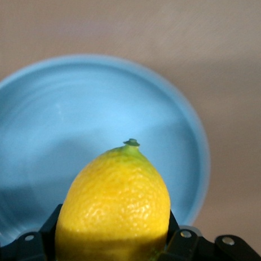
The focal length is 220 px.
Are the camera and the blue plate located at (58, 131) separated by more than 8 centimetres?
Yep.
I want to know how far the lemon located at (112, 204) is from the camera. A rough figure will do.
The lemon located at (112, 204) sits about 10 centimetres away.
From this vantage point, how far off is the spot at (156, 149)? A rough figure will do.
Estimated at 20 centimetres.
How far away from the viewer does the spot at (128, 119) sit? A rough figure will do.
It's roughly 19 centimetres from the lens.
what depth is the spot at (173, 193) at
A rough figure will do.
Close to 21 centimetres.
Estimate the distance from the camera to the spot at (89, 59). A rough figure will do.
I'd estimate 17 centimetres.
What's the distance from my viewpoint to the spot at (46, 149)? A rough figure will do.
About 18 centimetres.
